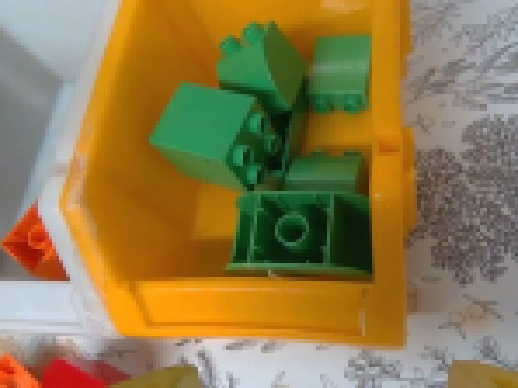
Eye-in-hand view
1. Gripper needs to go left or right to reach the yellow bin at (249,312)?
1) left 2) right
1
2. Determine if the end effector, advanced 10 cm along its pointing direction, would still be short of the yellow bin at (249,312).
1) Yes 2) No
2
